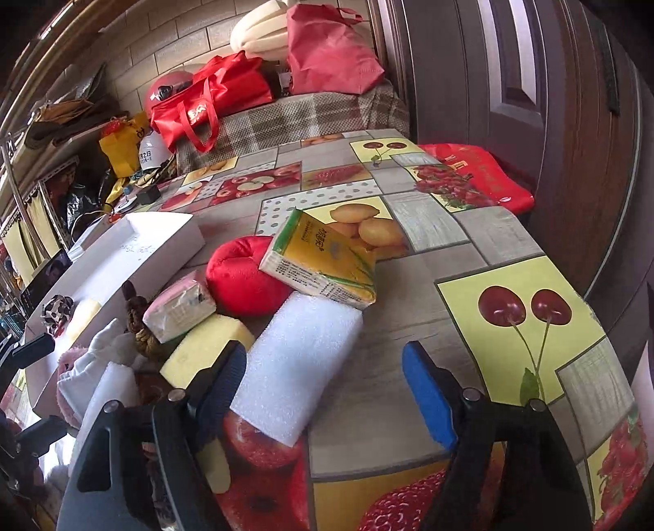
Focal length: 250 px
(1) From the surface at column 540, row 255, how far is the surface at column 508, row 243? Use a full sentence.
Solution: The distance of the surface at column 540, row 255 from the surface at column 508, row 243 is about 1.4 inches.
(2) Based on this photo, what's the distance between the surface at column 392, row 404 and the surface at column 358, row 353? Use a full sentence.
Solution: The direct distance between the surface at column 392, row 404 and the surface at column 358, row 353 works out to 1.6 inches.
(3) How far is the surface at column 540, row 255 from me, looking through this camera? Use a full sentence.
Solution: The surface at column 540, row 255 sits 6.7 inches from the camera.
(4) Estimate the distance from the camera to the surface at column 392, row 404. Use a full sentence.
Solution: Measured from the camera, the surface at column 392, row 404 is 4.8 inches away.
(5) Which is closest to the camera between the surface at column 323, row 229 and the surface at column 196, row 361? Use a full sentence.
Solution: In this photo, of the surface at column 323, row 229 and the surface at column 196, row 361, the one closer to the camera is the surface at column 196, row 361.
(6) Which is closer to the camera if you compare the surface at column 508, row 243 and the surface at column 358, row 353? Use a full sentence.
Solution: Weighing the surface at column 508, row 243 against the surface at column 358, row 353 for camera distance, the nearer is the surface at column 358, row 353.
(7) Depth of the surface at column 171, row 248 from the viewer? Use a full sentence.
Solution: Seen from the camera, the surface at column 171, row 248 lies at a depth of 9.4 inches.
